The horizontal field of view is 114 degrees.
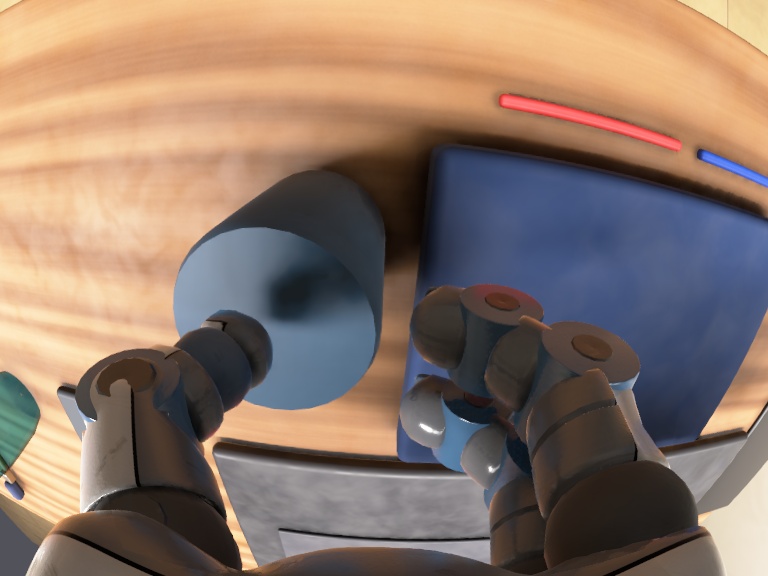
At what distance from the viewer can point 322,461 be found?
0.983 ft

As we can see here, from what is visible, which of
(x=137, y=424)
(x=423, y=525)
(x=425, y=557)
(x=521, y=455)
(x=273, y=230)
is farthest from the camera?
(x=423, y=525)

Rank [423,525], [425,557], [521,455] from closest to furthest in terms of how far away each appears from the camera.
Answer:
1. [425,557]
2. [521,455]
3. [423,525]

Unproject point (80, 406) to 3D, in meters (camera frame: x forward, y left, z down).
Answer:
(0.060, 0.063, 0.025)

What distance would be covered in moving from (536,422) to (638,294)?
186 mm

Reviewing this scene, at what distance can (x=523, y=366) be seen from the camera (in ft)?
0.248

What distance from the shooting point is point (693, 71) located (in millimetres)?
167

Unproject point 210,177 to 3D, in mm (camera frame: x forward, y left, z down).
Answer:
(209, 104, -66)

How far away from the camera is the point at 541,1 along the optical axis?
6.32 inches

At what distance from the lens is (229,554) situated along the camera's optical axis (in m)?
0.049

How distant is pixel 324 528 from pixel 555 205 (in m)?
0.363

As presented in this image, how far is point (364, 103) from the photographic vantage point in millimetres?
191

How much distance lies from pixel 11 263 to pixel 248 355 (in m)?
0.335

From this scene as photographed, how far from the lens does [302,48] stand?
17.7 centimetres

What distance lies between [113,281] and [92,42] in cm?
17.4

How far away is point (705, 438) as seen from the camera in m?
0.316

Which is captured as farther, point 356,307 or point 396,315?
point 396,315

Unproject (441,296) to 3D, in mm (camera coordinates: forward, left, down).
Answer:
(93, -14, 2)

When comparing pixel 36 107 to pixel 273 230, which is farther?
pixel 36 107

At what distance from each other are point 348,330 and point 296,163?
12.0cm

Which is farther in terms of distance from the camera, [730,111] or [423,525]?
[423,525]

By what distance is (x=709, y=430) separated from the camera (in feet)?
1.029

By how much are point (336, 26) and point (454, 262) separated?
14.2 cm
